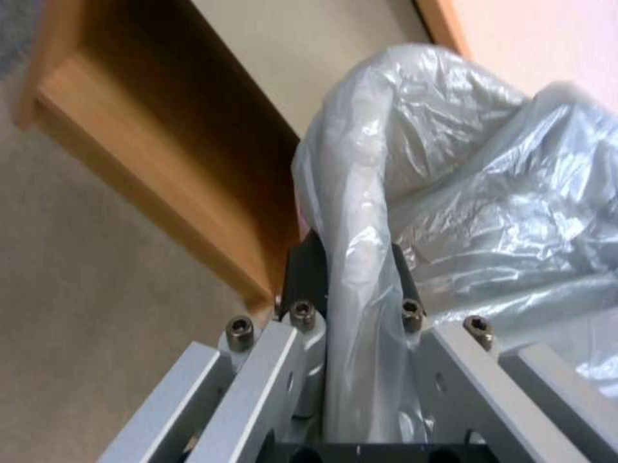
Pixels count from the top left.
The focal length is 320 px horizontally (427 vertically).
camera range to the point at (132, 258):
0.440 metres
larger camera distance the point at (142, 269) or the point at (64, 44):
The point at (142, 269)
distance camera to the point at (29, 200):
0.372 metres
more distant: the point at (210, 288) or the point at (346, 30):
The point at (210, 288)
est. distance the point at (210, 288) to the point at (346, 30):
0.375 metres
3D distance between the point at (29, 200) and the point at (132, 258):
0.122 metres
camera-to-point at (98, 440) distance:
0.347 metres
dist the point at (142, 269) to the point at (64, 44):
0.223 metres
